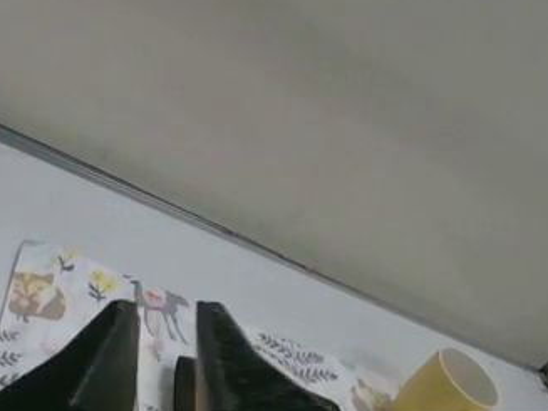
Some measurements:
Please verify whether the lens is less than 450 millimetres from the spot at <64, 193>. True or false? false
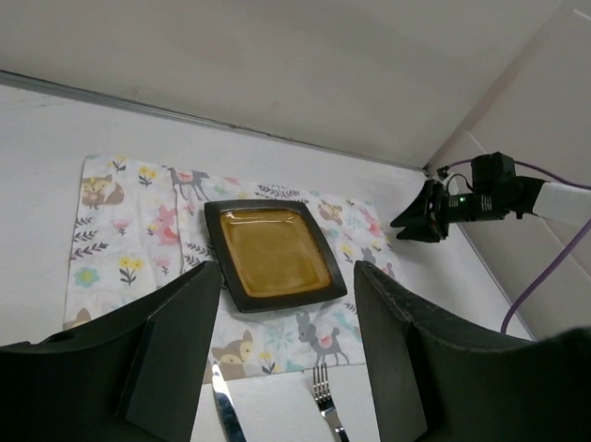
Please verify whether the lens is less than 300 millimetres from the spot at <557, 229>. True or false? false
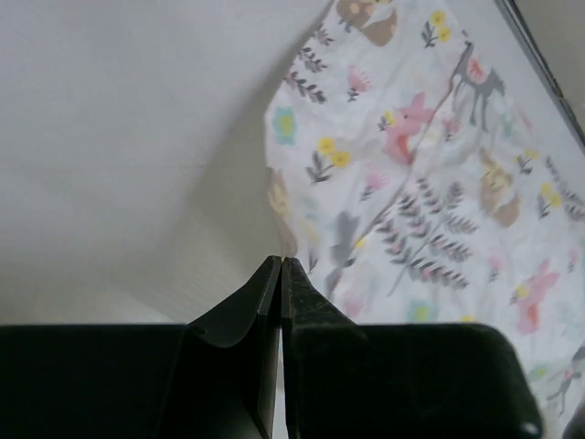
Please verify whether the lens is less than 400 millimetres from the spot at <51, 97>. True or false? true
